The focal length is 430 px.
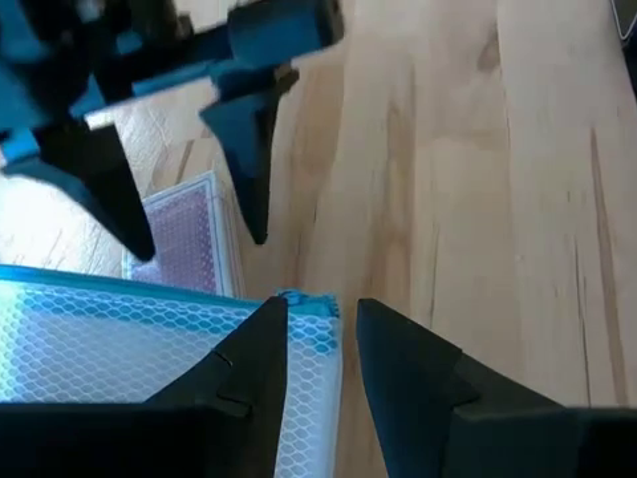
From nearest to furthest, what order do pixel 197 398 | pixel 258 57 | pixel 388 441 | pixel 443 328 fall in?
pixel 197 398 < pixel 388 441 < pixel 258 57 < pixel 443 328

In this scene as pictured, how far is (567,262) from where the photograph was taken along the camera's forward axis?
0.604 feet

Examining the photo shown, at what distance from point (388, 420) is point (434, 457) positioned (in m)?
0.02

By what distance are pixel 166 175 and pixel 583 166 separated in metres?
0.24

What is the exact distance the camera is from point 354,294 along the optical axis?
206 millimetres

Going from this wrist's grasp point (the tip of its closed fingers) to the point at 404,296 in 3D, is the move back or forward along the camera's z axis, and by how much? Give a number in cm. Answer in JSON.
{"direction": "forward", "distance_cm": 8.8}

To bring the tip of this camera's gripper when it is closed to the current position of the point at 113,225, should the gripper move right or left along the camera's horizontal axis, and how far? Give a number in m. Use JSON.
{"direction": "left", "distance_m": 0.102}

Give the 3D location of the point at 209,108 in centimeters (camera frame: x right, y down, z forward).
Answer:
(-4.2, -4.9, 16.0)

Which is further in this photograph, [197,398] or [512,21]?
[512,21]

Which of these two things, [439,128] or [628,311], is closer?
[628,311]

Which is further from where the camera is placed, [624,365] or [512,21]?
[512,21]

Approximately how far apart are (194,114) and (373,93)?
132 millimetres

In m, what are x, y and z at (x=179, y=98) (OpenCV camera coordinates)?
(-0.107, -0.107, 0.322)

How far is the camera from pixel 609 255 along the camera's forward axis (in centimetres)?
18.1

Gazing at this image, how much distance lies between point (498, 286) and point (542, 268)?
0.02 m

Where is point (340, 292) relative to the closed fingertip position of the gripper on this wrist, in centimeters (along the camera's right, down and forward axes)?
(0.9, 0.6, 9.9)

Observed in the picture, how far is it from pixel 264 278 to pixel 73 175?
0.10 m

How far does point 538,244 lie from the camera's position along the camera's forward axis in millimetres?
191

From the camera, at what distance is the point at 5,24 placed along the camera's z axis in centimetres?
10.2

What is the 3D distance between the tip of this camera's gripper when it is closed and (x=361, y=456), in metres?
0.09

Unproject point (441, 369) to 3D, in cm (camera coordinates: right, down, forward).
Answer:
(1.9, 2.1, 7.0)

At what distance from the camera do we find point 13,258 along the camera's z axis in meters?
0.30

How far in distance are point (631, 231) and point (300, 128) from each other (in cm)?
17.4

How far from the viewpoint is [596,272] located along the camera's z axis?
0.587ft

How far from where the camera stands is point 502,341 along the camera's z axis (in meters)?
0.18

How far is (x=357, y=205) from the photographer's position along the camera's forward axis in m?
0.23

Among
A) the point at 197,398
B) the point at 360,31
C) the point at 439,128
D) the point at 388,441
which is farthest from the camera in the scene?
the point at 360,31
